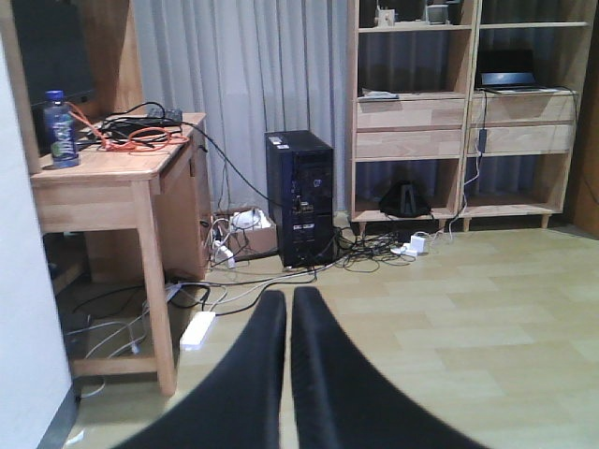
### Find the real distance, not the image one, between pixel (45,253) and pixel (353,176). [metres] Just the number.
1.6

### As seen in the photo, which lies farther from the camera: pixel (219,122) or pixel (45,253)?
pixel (219,122)

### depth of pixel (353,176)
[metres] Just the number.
2.5

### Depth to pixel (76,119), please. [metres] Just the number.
1.5

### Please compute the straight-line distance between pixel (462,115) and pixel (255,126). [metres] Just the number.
1.2

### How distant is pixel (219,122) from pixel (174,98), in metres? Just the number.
0.3

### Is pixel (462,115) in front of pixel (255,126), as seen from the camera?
Yes

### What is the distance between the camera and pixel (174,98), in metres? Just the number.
2.7

